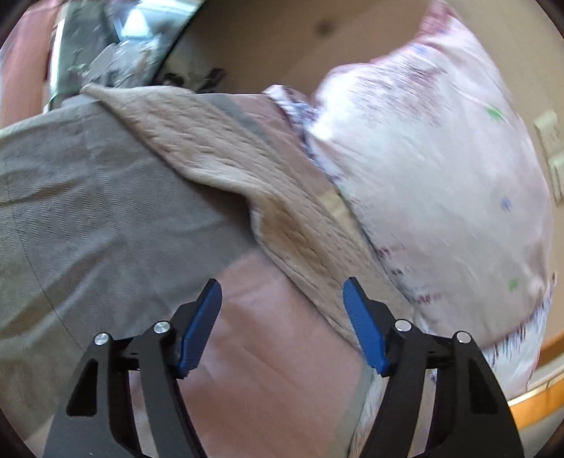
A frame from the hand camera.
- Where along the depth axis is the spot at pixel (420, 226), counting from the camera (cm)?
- 23.1 cm.
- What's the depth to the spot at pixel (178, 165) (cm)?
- 13.7 cm.
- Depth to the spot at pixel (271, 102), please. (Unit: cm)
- 26.6 cm.
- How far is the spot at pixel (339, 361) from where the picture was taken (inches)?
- 6.7 in.
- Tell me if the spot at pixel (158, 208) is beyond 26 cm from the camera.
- No.
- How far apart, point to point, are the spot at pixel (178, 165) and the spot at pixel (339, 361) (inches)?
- 8.0 in.
